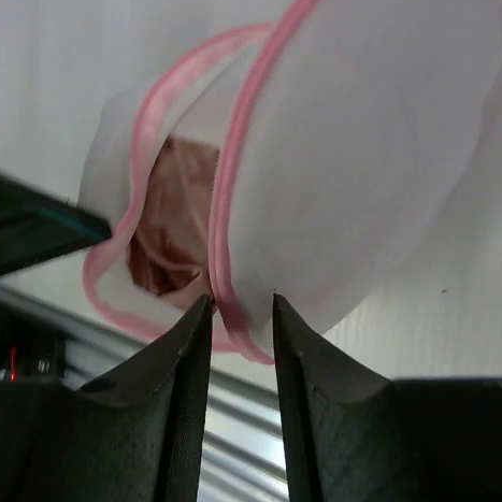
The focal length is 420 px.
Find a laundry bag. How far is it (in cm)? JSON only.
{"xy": [289, 160], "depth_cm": 14.2}
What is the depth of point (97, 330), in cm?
38.3
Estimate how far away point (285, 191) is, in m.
0.147
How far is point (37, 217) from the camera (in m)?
0.205
